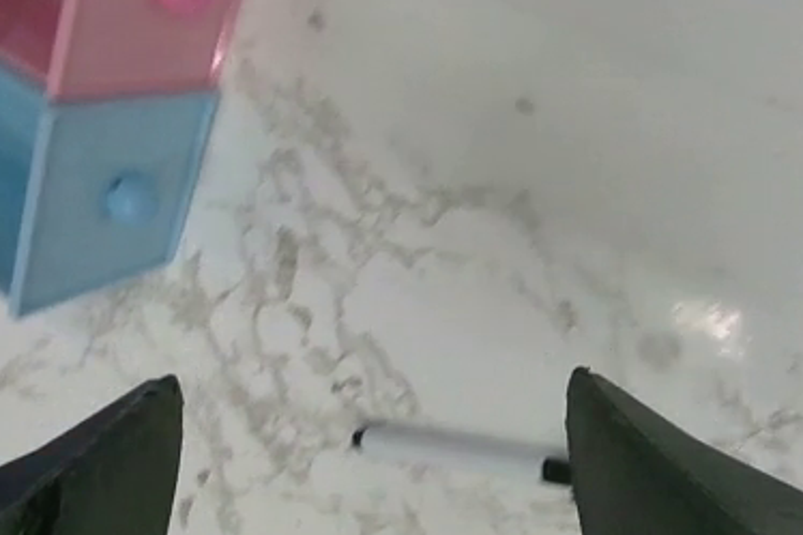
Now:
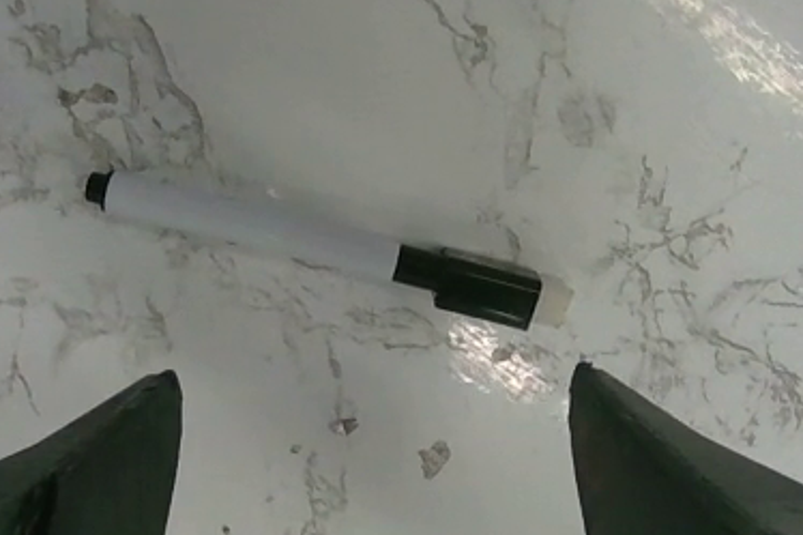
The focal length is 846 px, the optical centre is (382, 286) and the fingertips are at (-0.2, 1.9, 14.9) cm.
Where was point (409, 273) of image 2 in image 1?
[553, 475]
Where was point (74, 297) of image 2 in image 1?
[362, 506]
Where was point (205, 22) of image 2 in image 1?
[400, 331]
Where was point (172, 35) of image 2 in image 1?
[385, 341]
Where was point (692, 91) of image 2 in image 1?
[737, 326]
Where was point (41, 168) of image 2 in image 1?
[331, 430]
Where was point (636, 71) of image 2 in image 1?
[686, 317]
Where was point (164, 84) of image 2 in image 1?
[386, 371]
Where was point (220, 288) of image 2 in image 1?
[445, 494]
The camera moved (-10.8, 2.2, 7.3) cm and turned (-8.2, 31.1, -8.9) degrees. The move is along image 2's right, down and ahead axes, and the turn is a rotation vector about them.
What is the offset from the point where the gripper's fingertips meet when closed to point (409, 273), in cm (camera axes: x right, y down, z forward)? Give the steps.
Match in image 1: (553, 475)
Lens distortion: small
Corrected for the turn = (553, 475) rotated by (8.2, -31.1, 8.9) degrees = (59, 342)
Disparity in x = 59 - 409 = -350 px
Pixels from centre = 59 - 382 = -323 px
Depth = (focal length * move right - pixels from centre * move ahead) / disparity = (846 * (-10.8) - (-323) * 7.3) / (-350) = (-9136.8 - (-2357.9)) / (-350) = -6778.9 / (-350) = 19.4 cm
Right of the camera = (x - centre x) * depth / focal length = (409 - 382) * 19.4 / 846 = 0.6 cm
Down from the camera = (y - centre y) * depth / focal length = (273 - 286) * 19.4 / 846 = -0.3 cm
Offset = (right, down, depth) - fingertips = (0.6, -0.3, 19.4) - (-0.2, 1.9, 14.9) = (0.8, -2.2, 4.5) cm
Between the fingers? no
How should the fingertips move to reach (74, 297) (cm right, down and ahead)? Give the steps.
Match in image 1: (362, 506)
Lens distortion: small
Corrected for the turn = (362, 506) rotated by (8.2, -31.1, 8.9) degrees = (-179, 361)
Disparity in x = -179 - 74 = -253 px
Pixels from centre = -179 - 382 = -561 px
Depth = (focal length * move right - pixels from centre * move ahead) / disparity = (846 * (-10.8) - (-561) * 7.3) / (-253) = (-9136.8 - (-4095.3)) / (-253) = -5041.5 / (-253) = 19.9 cm
Right of the camera = (x - centre x) * depth / focal length = (74 - 382) * 19.9 / 846 = -7.2 cm
Down from the camera = (y - centre y) * depth / focal length = (297 - 286) * 19.9 / 846 = 0.3 cm
Offset = (right, down, depth) - fingertips = (-7.2, 0.3, 19.9) - (-0.2, 1.9, 14.9) = (-7.0, -1.6, 5.0) cm
Between the fingers? no
